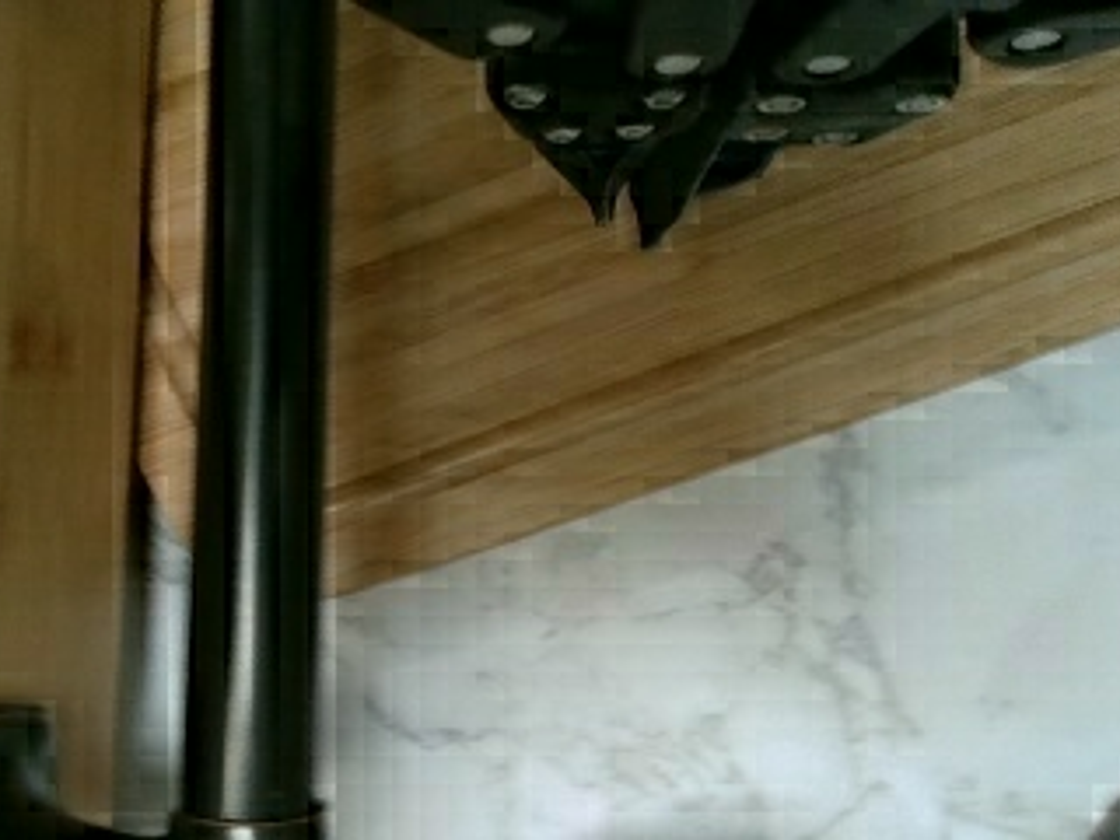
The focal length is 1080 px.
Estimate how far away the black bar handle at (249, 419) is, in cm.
17.6
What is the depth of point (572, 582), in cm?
24.7
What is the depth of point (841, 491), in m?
0.239
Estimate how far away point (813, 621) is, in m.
0.237
